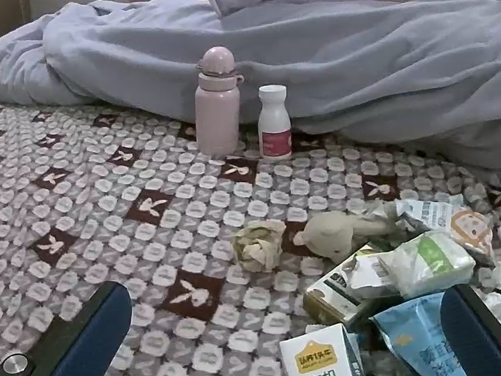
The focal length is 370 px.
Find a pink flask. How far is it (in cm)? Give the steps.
Position in the image: (216, 102)
Opposite edges: (194, 101), (240, 103)
Apparent size = √((240 − 194)² + (103 − 101)²) = 46 px
Real size ≈ 6.9 cm
Depth = focal length × real size ÷ apparent size = 370 × 6.9 ÷ 46 = 55.5 cm
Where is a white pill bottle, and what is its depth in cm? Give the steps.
Position in the image: (274, 122)
Opposite edges: (274, 84), (274, 159)
Apparent size = 159 − 84 = 75 px
Real size ≈ 10.9 cm
Depth = focal length × real size ÷ apparent size = 370 × 10.9 ÷ 75 = 53.8 cm
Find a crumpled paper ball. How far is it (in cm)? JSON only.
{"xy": [258, 247], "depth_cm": 35.5}
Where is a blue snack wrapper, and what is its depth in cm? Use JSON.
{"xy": [436, 364], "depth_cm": 22.4}
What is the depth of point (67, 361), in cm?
7.0
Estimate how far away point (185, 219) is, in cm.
43.6
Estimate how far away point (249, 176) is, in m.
0.513
